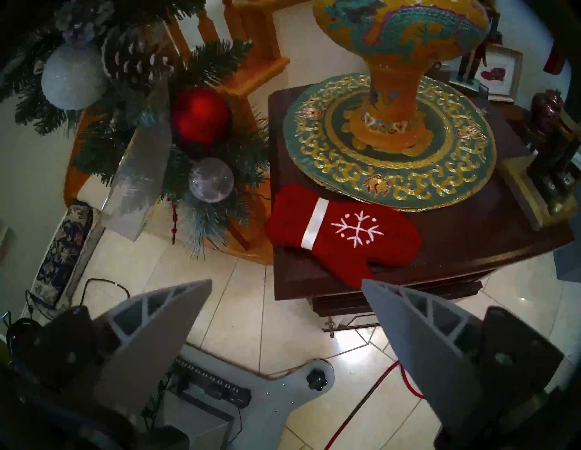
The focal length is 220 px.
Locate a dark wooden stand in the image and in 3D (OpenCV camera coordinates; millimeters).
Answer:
[440,251], at (131, 25, 177)

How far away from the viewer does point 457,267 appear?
16.9 centimetres

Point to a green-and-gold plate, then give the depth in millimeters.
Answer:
(314, 156), 242 millimeters

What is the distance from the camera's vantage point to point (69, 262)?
1052 mm

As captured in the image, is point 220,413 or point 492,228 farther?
point 220,413

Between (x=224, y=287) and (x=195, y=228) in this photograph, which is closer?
(x=195, y=228)

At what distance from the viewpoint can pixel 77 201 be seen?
3.892ft

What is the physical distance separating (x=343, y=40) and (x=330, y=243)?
157mm

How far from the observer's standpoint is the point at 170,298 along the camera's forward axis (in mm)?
78

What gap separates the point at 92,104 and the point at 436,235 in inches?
13.47

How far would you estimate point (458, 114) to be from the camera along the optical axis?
0.794 feet

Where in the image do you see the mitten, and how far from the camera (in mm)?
(343,233), 177 mm

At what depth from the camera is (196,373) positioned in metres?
0.654

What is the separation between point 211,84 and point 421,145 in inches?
10.66

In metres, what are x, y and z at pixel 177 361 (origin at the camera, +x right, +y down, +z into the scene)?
(-0.369, 0.473, 0.683)

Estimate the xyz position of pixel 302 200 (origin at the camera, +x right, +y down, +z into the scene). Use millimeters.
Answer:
(14, -20, 193)

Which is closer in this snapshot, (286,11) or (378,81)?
(378,81)

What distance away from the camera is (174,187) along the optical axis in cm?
28.0

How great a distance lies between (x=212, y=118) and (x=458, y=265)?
0.295 m

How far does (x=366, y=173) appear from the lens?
0.727ft
